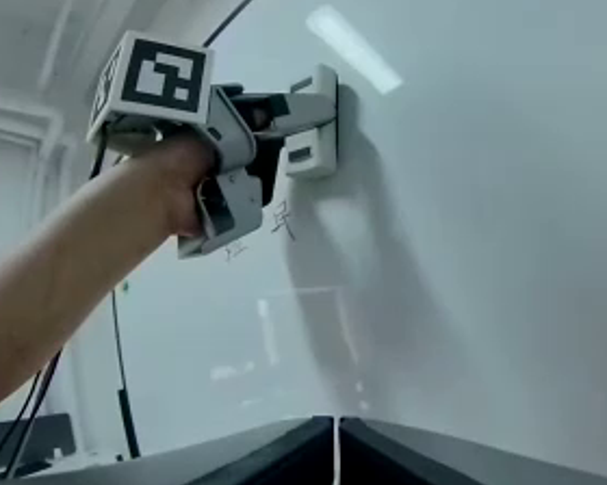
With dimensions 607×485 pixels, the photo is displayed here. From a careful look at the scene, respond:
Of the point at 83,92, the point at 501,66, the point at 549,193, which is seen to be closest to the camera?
the point at 549,193

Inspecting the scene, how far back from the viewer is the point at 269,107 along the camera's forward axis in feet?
0.877

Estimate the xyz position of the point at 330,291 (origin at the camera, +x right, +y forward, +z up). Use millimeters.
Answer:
(26, 319, -48)

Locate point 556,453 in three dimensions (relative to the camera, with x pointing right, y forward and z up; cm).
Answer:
(17.7, 16.6, -15.4)

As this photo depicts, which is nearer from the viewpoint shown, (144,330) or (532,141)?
(532,141)

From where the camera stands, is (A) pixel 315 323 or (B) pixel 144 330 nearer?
(A) pixel 315 323

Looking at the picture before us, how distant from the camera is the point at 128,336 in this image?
68.4 centimetres

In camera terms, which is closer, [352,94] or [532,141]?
[532,141]

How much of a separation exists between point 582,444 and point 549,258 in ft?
0.454

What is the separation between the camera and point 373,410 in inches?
10.80

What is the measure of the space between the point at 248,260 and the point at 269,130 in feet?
0.604

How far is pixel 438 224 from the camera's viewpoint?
0.250m

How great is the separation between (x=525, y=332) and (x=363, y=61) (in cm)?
29.9

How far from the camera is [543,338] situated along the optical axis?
18.7 centimetres

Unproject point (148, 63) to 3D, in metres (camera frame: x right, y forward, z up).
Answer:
(-0.113, 0.210, 0.127)

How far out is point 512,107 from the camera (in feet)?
0.696

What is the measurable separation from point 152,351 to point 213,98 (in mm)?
526

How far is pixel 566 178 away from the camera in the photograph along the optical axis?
18.4 centimetres

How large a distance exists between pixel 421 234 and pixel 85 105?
3.110 meters

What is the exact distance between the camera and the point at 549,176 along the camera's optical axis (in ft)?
0.631

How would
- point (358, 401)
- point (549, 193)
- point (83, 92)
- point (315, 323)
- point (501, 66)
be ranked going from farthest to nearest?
point (83, 92)
point (315, 323)
point (358, 401)
point (501, 66)
point (549, 193)

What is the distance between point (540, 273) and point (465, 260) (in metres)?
0.058

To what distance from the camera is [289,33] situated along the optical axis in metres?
0.398
